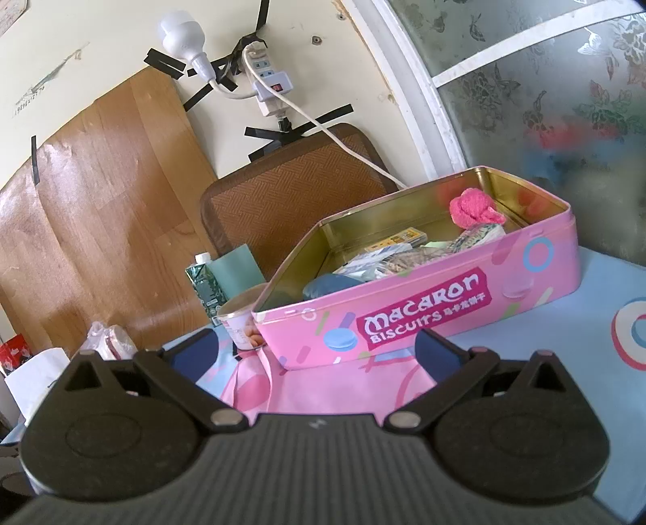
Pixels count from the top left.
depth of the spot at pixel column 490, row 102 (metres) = 0.39
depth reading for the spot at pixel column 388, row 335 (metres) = 0.24
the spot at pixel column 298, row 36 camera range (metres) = 0.52
